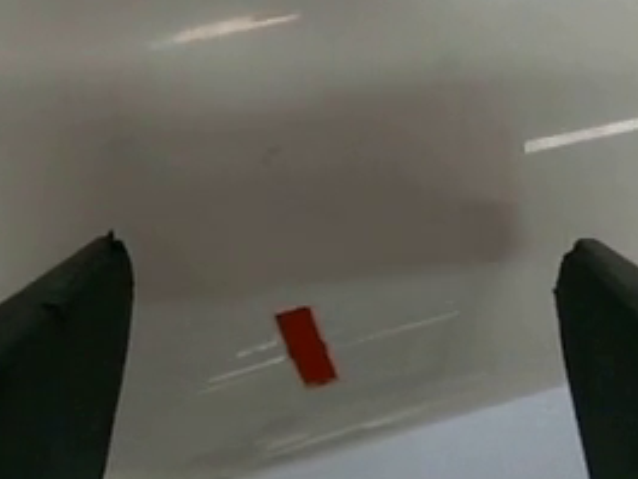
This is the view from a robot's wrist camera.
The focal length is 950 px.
### which one is more distant the spot at pixel (85, 367) or the spot at pixel (408, 403)
spot at pixel (408, 403)

### I need to know which is nearer the camera, the spot at pixel (30, 316) or the spot at pixel (340, 126).
spot at pixel (30, 316)

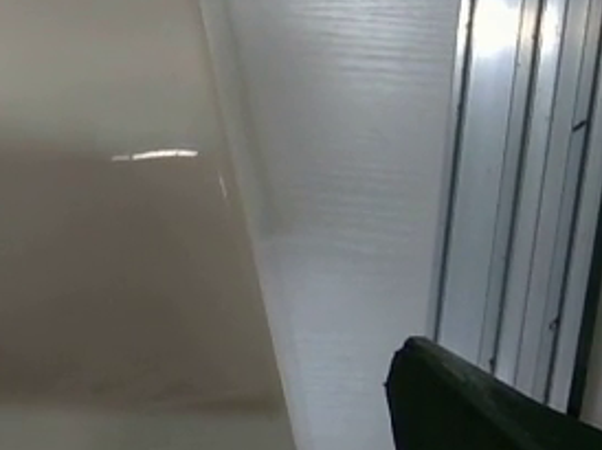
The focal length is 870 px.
### which one is more distant the spot at pixel (31, 225) or the spot at pixel (319, 242)
spot at pixel (319, 242)

### I need to know which is nearer the camera, the spot at pixel (451, 446) or the spot at pixel (231, 293).
spot at pixel (451, 446)

